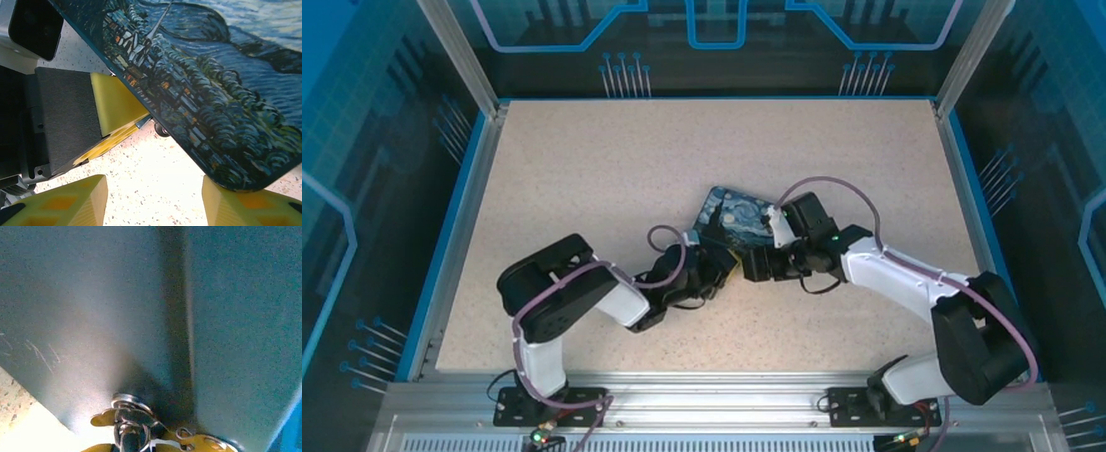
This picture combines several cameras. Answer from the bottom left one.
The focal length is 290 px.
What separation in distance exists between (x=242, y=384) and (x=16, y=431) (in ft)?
0.256

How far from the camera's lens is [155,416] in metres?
0.075

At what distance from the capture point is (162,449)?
0.274ft

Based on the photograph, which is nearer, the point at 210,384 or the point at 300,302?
the point at 300,302

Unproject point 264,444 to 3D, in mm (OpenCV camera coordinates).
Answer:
(28, 26, 73)

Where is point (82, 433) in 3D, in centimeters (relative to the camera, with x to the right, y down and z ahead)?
(-2.9, 4.1, 12.2)

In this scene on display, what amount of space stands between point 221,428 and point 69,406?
2.00 inches

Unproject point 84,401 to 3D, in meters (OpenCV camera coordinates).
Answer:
(-0.020, 0.019, 0.088)

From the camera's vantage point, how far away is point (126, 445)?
0.068 meters

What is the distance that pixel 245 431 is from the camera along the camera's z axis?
7.0 centimetres

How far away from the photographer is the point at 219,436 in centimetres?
7.5

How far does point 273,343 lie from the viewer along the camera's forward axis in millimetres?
44

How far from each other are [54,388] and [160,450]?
36 millimetres

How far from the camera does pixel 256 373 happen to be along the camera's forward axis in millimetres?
51

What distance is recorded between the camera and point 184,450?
0.277ft

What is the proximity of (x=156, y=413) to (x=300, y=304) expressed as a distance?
0.048 meters

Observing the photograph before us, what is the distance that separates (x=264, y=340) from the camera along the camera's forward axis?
0.044 m

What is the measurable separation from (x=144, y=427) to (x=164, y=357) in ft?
0.085

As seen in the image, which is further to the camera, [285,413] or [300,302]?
[285,413]

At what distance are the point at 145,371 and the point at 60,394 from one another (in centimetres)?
4.0
